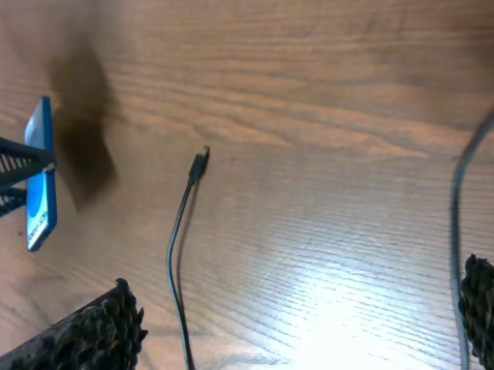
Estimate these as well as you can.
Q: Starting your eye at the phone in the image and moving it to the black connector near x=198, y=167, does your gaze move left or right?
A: Right
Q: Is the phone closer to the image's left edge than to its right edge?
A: Yes
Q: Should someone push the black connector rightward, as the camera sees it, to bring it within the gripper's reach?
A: Yes
